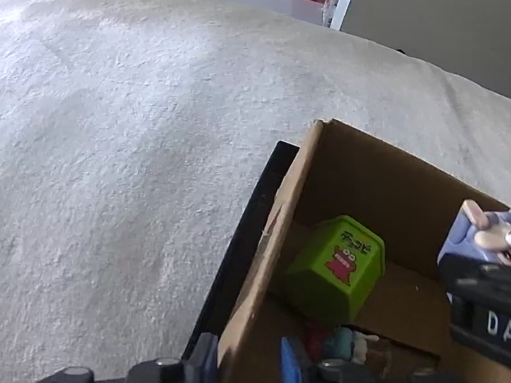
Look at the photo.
- open gripper how much for the green toy box?
- The green toy box is approximately 51 millimetres in width.
- Is it the wide white textured blanket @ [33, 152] or the green toy box that's closer to the camera?
- Between the wide white textured blanket and the green toy box, the one that comes first in depth is the green toy box.
